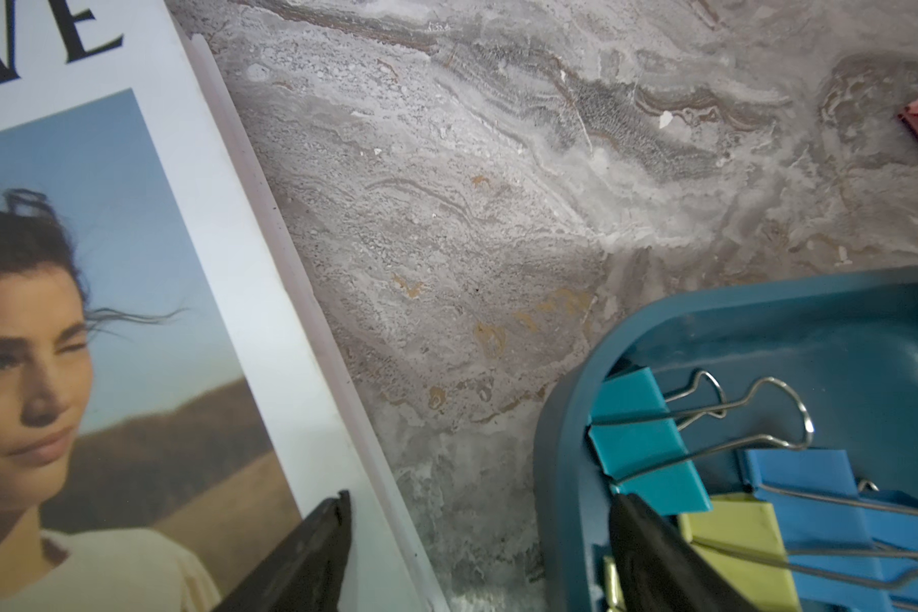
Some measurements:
Measure the gap from the fingertips to the magazine seen at (184, 426).
Options: 3 in | 5 in
3 in
